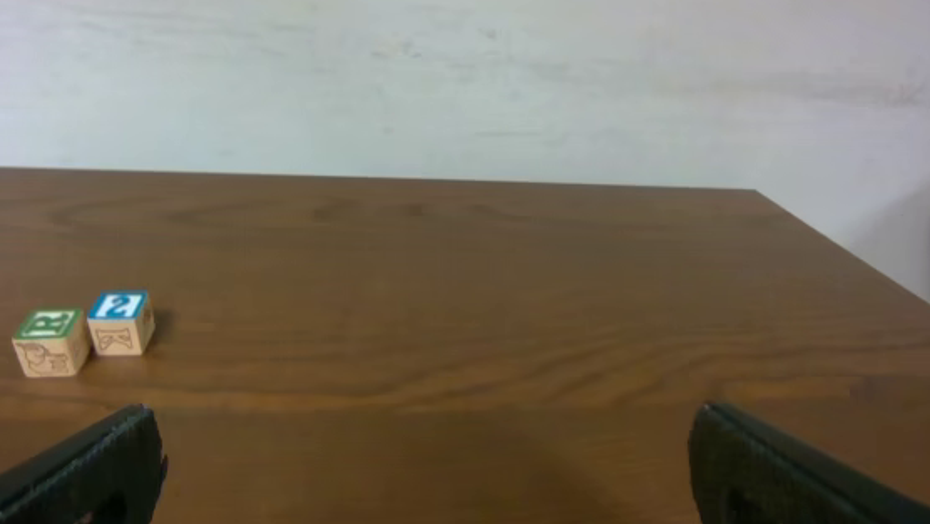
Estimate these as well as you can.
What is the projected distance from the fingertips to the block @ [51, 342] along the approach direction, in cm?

19.4

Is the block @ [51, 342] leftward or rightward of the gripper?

left

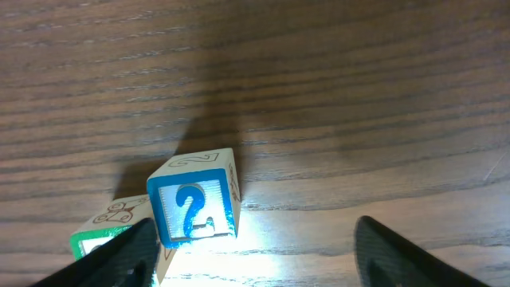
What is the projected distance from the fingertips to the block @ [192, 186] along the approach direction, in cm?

0.6

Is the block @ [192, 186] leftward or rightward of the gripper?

left

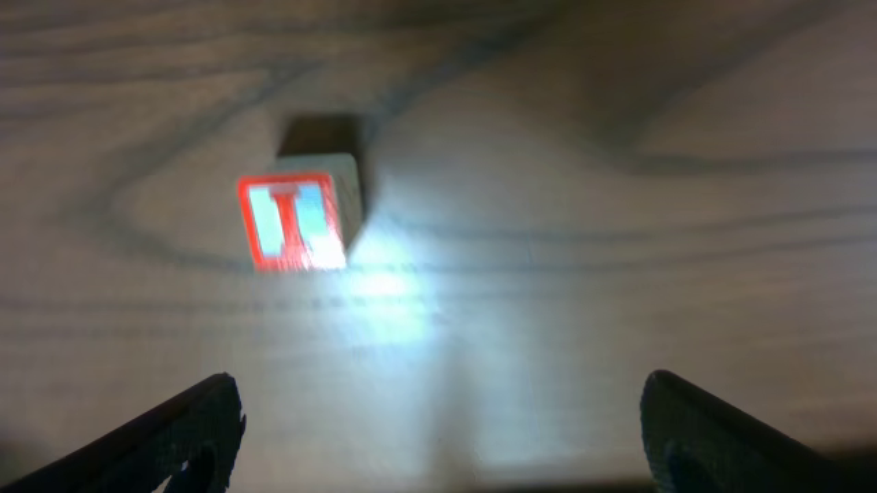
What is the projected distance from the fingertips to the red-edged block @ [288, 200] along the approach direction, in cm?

5.2

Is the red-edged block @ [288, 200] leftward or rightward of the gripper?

left

